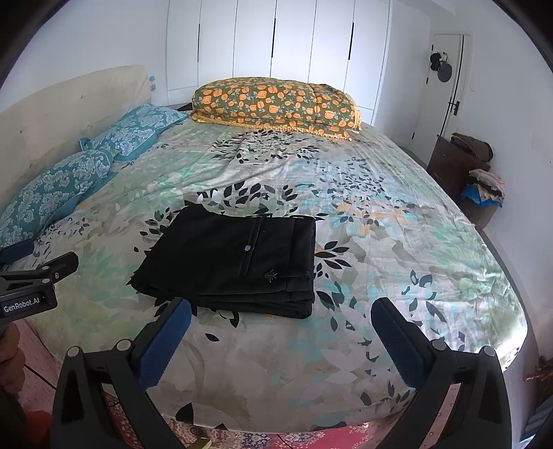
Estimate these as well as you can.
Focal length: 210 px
Query: So how far away from us is the spot at pixel x=373, y=256 in this picture?
Result: approx. 43.5 cm
Query: Depth estimate for the spot at pixel x=201, y=308, please.
Result: approx. 32.2 cm
Query: Is the spot at pixel x=199, y=167 further back in the scene than the spot at pixel x=305, y=394? True or false?
Result: true
